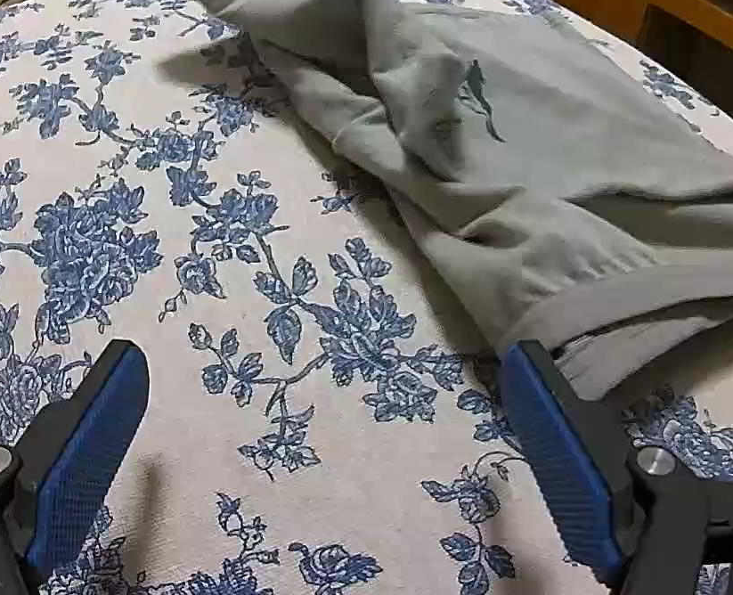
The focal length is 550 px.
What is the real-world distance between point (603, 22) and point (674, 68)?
0.248 meters

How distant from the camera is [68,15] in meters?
0.280

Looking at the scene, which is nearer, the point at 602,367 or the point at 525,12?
the point at 602,367

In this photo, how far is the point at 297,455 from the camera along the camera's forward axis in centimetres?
13.8

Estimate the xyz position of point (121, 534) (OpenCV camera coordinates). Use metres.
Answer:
(-0.058, 0.060, 0.117)

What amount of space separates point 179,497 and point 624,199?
180mm

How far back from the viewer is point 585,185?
0.194m

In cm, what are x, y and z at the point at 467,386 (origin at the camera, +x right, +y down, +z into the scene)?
(2.9, 2.6, 15.6)

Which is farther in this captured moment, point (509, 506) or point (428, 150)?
point (428, 150)

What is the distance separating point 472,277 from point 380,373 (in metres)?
0.038

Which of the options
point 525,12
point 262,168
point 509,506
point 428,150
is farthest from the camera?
point 525,12

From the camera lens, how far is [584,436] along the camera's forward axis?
0.082m

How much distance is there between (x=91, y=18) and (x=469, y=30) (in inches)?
9.18

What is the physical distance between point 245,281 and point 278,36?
0.110 m

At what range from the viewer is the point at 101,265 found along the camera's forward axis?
0.166 m

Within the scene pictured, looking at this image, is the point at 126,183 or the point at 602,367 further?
the point at 126,183

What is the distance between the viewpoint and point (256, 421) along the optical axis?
5.61 inches

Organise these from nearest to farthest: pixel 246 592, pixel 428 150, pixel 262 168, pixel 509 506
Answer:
pixel 246 592 → pixel 509 506 → pixel 428 150 → pixel 262 168

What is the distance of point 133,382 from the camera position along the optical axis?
0.106 m

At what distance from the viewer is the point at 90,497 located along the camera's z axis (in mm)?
83

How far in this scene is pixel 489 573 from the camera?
12.3cm

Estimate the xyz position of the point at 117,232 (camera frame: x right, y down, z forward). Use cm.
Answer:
(-8.6, -2.1, 17.6)

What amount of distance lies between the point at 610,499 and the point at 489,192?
0.368ft
